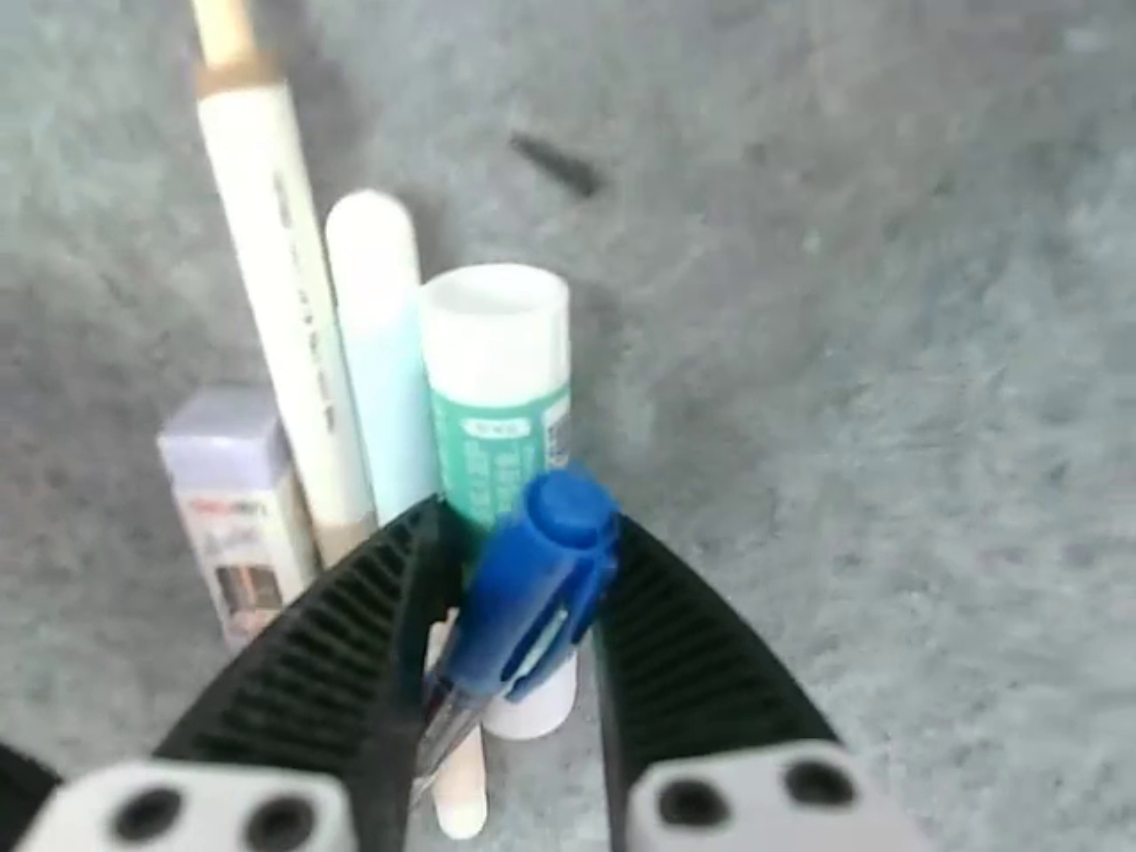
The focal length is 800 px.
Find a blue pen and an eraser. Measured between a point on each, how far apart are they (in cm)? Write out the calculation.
Blue pen: pixel (529, 595), depth ≈ 10.2 cm
Eraser: pixel (233, 506), depth ≈ 12.1 cm
Difference across the image ≈ 4.6 cm
Depth difference = 12.1 - 10.2 = 1.9 cm
Straight-line distance = sqrt(difference across the image^2 + depth difference^2) = sqrt(4.6^2 + 1.9^2) = 5.0 cm
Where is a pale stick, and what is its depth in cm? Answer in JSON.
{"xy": [382, 339], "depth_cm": 10.9}
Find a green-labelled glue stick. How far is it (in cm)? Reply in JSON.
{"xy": [501, 380], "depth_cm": 10.2}
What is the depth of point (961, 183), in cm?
10.1
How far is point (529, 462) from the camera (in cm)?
11.0
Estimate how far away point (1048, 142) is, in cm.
9.8
